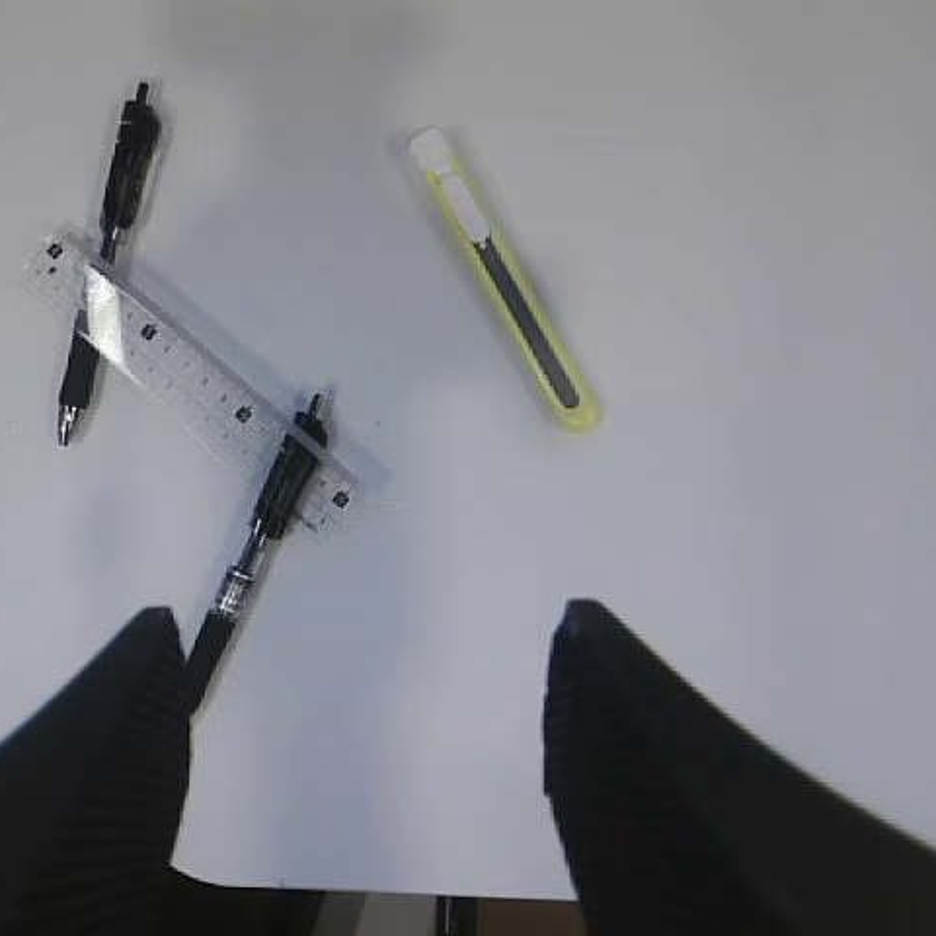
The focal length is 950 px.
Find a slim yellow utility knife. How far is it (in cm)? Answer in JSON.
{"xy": [484, 242], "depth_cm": 35.8}
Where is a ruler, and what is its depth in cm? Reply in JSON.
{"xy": [133, 326], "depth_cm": 37.3}
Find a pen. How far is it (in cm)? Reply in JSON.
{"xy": [141, 125], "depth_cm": 37.7}
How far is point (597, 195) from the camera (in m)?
0.364
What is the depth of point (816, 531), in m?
0.350
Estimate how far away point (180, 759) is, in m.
0.114
